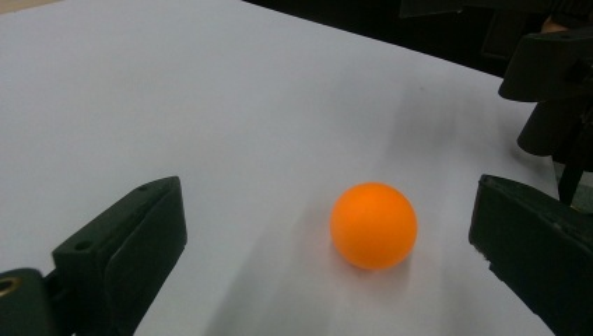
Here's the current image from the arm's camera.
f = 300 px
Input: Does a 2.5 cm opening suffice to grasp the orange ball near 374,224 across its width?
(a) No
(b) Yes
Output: a
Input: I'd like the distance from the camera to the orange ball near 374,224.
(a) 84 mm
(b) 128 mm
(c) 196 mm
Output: b
